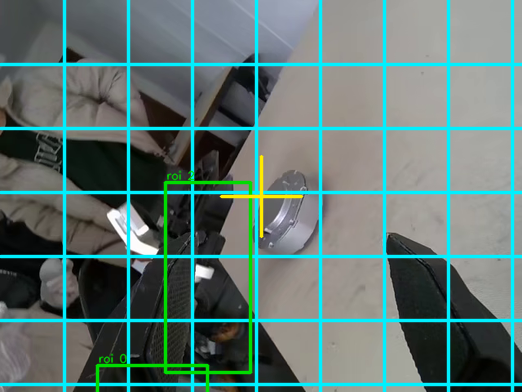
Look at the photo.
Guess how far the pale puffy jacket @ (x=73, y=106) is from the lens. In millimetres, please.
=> ~1039mm
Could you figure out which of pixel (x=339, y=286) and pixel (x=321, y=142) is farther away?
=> pixel (x=321, y=142)
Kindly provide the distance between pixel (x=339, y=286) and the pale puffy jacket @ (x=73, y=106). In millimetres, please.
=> ~1095mm
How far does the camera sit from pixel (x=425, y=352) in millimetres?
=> ~78mm
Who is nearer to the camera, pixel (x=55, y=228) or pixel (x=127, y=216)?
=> pixel (x=127, y=216)
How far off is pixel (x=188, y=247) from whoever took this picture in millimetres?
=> ~95mm
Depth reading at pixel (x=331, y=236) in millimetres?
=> ~281mm
